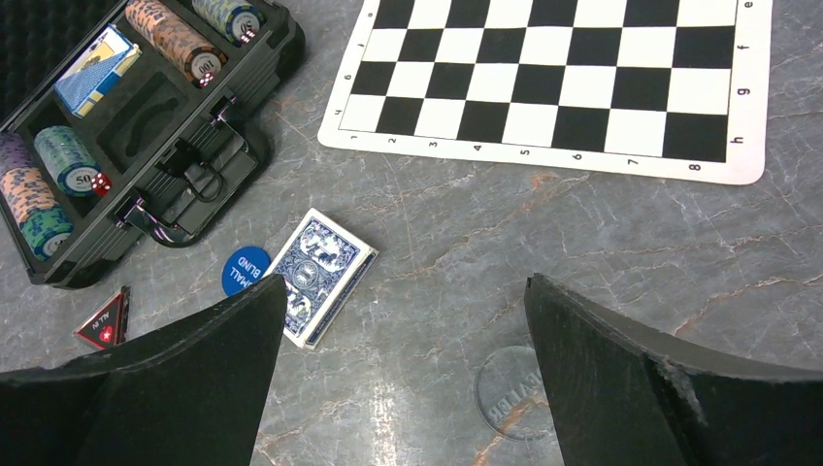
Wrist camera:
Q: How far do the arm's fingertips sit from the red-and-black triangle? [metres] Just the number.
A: 0.370
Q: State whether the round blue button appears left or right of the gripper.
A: left
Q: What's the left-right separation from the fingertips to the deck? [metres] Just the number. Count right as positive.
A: -0.065
